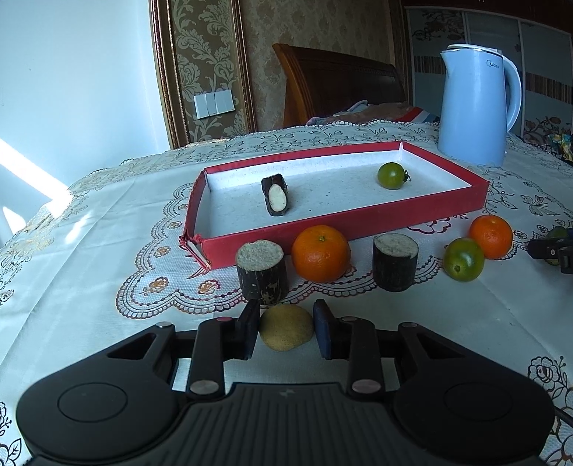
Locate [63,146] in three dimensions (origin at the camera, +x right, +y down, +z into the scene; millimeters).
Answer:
(-690, -274, 618)

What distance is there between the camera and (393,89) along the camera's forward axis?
7.074ft

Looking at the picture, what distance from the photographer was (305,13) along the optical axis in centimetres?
121.1

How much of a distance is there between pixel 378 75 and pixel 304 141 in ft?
6.105

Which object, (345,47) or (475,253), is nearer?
(475,253)

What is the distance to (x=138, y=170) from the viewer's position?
55.6 centimetres

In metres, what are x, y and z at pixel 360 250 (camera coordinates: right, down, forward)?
(0.062, 0.014, 0.226)

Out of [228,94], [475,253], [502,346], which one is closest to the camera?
[502,346]

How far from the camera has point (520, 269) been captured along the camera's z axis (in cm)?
17.5

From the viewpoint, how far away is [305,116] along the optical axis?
1220 millimetres

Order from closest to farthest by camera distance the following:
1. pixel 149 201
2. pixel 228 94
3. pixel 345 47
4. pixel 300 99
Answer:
pixel 149 201, pixel 228 94, pixel 300 99, pixel 345 47

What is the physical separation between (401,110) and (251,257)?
1.878 metres

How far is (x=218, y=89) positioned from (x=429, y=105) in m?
3.215

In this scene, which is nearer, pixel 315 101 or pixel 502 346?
pixel 502 346

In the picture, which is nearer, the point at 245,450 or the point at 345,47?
the point at 245,450

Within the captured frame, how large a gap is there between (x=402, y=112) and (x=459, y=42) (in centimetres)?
224.1

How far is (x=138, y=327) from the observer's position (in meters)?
0.169

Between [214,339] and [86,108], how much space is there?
92.2cm

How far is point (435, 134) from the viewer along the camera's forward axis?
2.031ft

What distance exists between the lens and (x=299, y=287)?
0.647 ft

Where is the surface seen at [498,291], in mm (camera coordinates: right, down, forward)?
(162, 43, 161)

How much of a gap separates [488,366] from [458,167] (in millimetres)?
315

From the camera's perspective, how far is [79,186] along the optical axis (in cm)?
54.9
